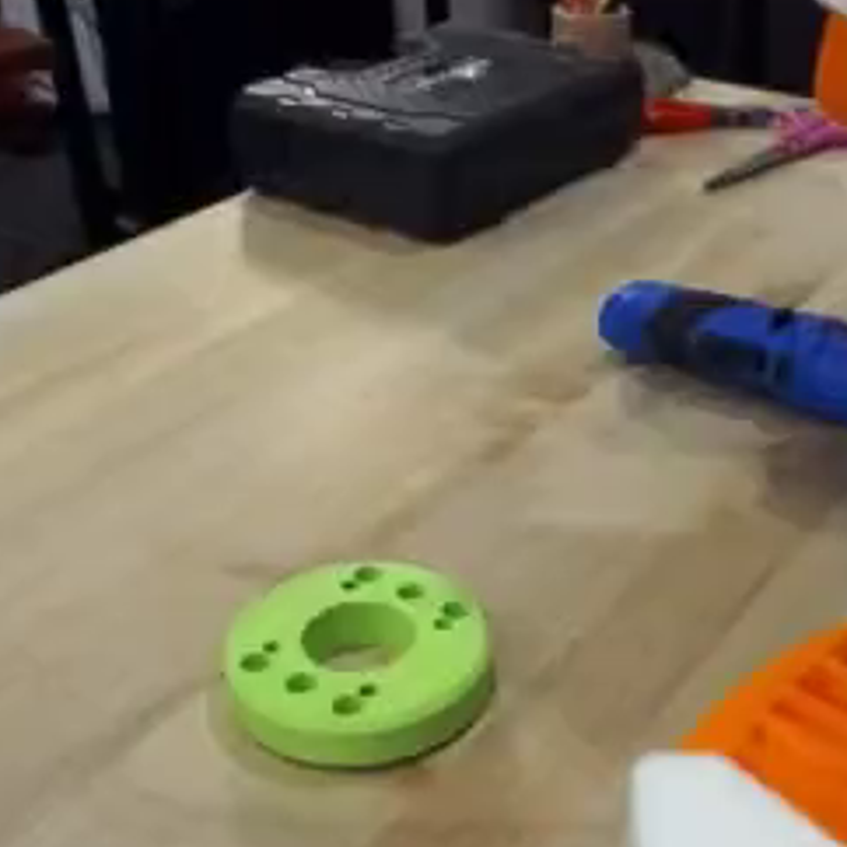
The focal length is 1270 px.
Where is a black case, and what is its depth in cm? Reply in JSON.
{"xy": [435, 120], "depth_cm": 72.6}
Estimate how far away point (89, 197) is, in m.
2.011
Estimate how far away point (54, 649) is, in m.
0.446
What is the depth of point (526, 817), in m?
0.387
